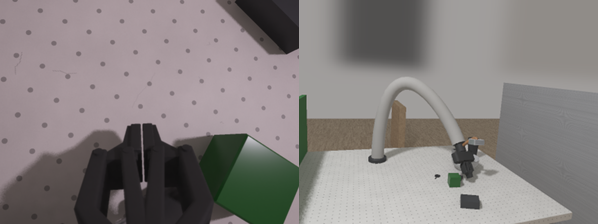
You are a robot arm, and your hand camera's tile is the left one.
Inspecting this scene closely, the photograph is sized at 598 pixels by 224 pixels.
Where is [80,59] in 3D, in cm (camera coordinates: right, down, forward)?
(-5.3, -4.1, 16.9)

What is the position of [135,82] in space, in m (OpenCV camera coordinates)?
(-0.011, -0.023, 0.174)

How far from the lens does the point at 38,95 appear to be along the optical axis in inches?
6.31

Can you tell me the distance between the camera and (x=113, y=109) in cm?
16.8

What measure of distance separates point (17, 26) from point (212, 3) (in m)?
0.162

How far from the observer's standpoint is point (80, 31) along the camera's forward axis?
171 mm

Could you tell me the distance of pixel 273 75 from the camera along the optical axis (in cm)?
19.6

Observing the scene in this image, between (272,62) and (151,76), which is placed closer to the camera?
(151,76)

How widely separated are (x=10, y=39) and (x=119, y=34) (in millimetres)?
81

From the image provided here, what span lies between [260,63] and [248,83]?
2.3cm

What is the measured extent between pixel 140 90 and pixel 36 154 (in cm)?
8.9

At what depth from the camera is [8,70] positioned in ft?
0.521

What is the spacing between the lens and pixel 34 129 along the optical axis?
15.7cm

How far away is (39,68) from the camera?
163 millimetres

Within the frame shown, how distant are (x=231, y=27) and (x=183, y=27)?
0.044 meters

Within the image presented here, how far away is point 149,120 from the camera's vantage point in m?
0.172

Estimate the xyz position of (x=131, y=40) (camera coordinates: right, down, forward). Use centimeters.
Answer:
(-1.5, -5.8, 17.8)

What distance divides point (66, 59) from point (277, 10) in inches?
6.75

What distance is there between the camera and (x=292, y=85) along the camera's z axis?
19.8 cm
